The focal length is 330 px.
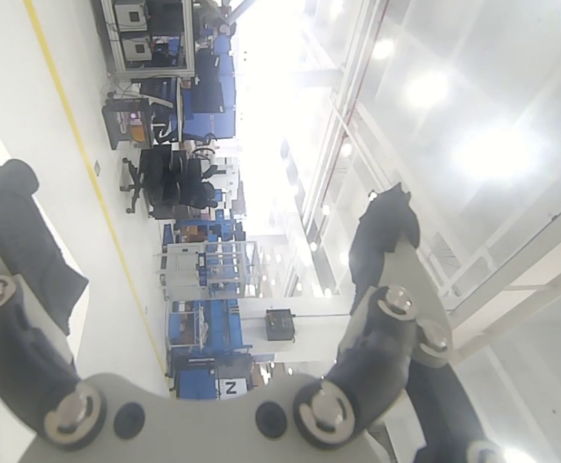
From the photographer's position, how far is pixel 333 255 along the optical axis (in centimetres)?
867.0

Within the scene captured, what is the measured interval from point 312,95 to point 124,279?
236.33 inches

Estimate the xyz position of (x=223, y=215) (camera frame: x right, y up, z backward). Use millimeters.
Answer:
(-1363, 389, -7608)

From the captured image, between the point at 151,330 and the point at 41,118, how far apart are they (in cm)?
388.4

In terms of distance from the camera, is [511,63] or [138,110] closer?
[138,110]

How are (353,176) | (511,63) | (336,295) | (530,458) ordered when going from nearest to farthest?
1. (511,63)
2. (530,458)
3. (353,176)
4. (336,295)

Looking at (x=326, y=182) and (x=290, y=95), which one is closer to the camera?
(x=290, y=95)

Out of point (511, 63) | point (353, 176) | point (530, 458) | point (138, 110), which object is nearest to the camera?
point (138, 110)

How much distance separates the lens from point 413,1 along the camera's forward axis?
17.732 feet

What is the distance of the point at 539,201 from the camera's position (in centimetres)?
488.8

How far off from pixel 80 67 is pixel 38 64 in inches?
25.36

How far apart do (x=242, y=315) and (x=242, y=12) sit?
230.86 inches

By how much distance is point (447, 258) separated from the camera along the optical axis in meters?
6.731

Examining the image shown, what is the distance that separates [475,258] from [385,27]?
164.43 inches

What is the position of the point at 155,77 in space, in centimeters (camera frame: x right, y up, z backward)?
(-126.0, 157.7, -300.8)

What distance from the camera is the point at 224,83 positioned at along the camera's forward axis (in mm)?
3404

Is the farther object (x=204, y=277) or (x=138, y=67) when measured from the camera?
(x=204, y=277)

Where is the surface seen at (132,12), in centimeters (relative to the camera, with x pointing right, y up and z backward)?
(-130.4, 196.1, -250.8)

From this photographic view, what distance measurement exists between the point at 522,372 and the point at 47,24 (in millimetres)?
7444

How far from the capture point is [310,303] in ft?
26.423

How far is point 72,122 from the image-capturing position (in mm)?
2094

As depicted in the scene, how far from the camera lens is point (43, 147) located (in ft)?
5.656

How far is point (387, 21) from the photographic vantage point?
5.980 metres
